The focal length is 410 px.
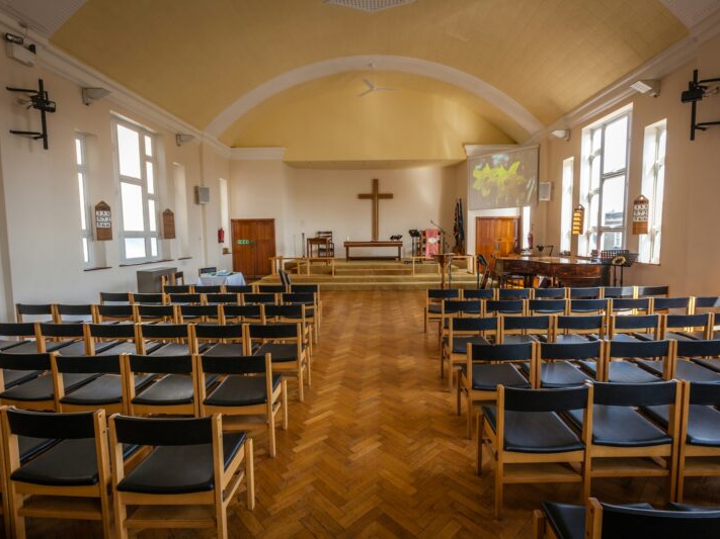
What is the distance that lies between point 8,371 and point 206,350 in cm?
124

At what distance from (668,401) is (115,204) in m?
7.37

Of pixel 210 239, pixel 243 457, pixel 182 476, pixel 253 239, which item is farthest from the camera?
pixel 253 239

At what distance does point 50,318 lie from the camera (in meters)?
5.13

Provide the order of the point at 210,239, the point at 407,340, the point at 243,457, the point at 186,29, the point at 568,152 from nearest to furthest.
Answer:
the point at 243,457
the point at 407,340
the point at 186,29
the point at 568,152
the point at 210,239

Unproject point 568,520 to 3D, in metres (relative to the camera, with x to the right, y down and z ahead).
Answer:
(0.66, 0.79, 1.25)

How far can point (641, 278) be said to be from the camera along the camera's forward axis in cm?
595

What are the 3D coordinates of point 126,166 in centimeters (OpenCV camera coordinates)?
(-397, -176, 712)

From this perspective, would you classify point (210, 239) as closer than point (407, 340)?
No

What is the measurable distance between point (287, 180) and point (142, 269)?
5.88 metres

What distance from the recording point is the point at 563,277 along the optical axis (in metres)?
5.68

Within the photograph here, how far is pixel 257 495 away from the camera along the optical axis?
212cm

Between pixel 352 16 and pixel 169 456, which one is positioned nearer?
pixel 169 456

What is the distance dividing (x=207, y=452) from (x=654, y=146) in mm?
6884

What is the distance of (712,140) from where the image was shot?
4445 mm

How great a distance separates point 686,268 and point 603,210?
2406 millimetres

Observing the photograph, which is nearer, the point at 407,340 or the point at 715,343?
the point at 715,343

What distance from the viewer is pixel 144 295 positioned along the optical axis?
4664 mm

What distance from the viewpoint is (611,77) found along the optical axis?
6238 mm

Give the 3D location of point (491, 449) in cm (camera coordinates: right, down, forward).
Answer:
(69, 94, 210)

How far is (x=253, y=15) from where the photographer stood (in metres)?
6.56

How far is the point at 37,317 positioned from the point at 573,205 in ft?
28.5

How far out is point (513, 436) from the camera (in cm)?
183
